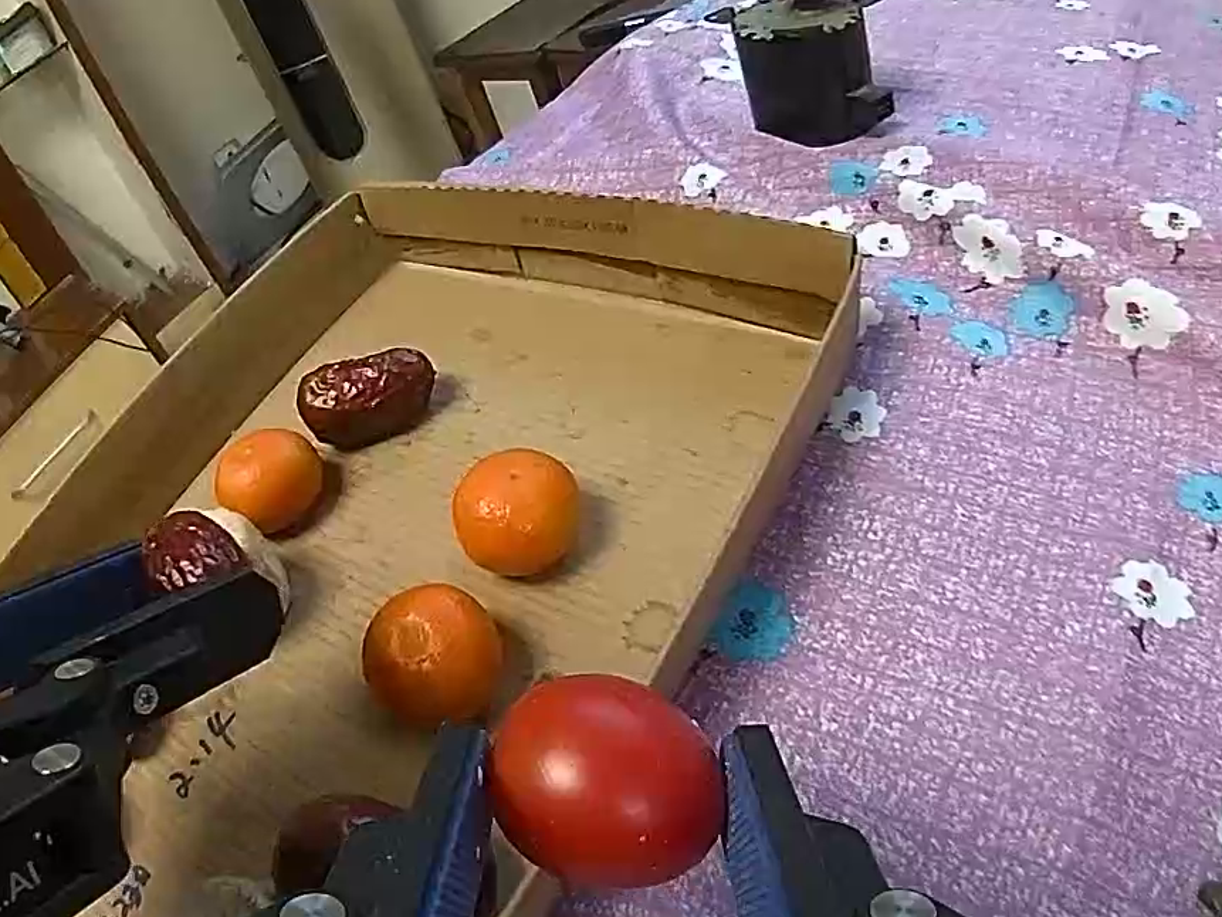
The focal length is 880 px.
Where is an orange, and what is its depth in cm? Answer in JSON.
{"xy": [517, 497], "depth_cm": 21.4}
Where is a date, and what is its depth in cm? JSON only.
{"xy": [366, 401], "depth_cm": 26.0}
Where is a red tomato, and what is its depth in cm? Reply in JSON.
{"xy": [603, 778], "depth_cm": 10.5}
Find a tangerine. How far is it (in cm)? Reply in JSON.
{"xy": [273, 471], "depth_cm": 24.4}
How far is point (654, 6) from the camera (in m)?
1.217
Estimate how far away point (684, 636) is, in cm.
17.8
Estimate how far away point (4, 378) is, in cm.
149.7
